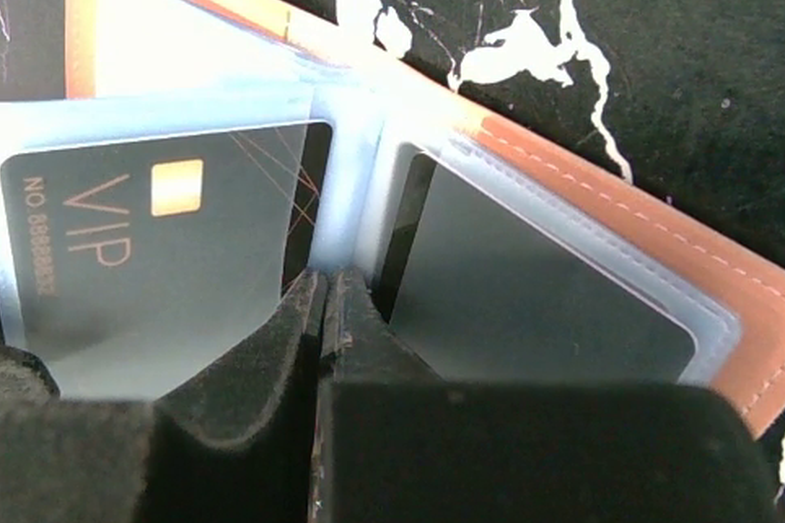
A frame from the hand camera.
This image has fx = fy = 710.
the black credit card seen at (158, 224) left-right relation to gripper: Left.
